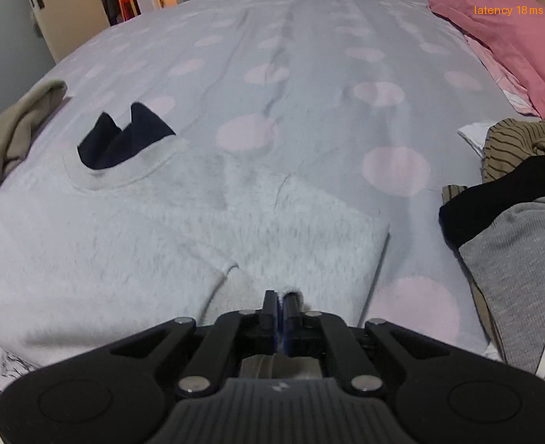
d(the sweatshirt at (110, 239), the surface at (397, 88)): 394 millimeters.
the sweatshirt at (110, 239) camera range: 208 millimeters.
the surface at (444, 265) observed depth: 201 millimeters.
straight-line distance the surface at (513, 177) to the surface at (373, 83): 241 millimeters.
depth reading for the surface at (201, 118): 349 millimeters.
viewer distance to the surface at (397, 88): 355 millimeters.
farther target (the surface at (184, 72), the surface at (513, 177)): The surface at (184, 72).
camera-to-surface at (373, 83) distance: 367 millimeters.
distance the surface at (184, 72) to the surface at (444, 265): 486 millimeters.
